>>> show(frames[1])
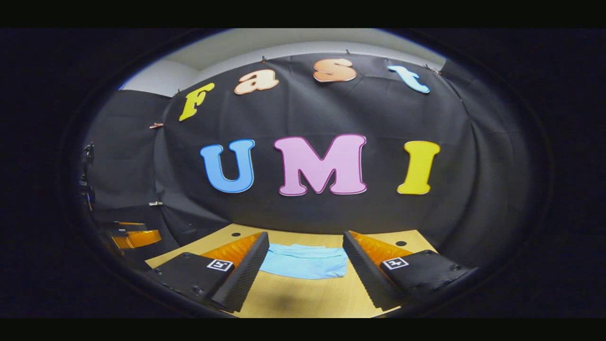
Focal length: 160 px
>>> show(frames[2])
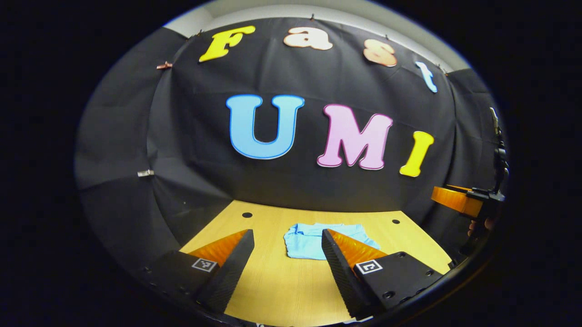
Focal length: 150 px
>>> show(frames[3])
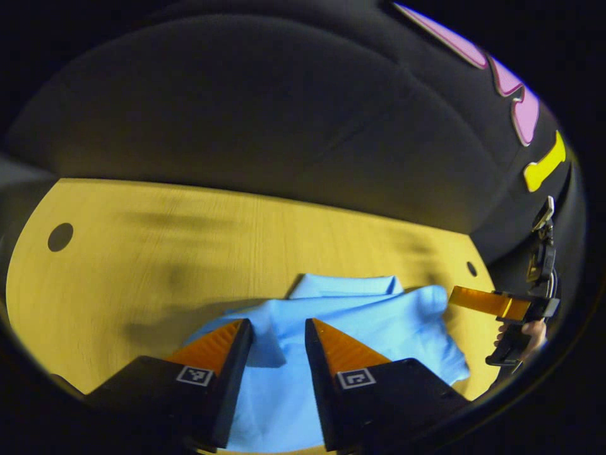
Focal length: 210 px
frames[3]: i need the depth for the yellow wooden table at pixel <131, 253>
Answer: 17.3 centimetres or so.
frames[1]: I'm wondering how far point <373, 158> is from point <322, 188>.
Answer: About 23.5 centimetres.
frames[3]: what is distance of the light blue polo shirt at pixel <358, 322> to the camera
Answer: The light blue polo shirt at pixel <358, 322> sits about 20.8 centimetres away.
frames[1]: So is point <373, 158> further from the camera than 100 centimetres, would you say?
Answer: no
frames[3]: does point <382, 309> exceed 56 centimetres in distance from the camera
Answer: no
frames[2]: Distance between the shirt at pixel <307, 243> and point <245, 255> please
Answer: Roughly 46.8 centimetres.
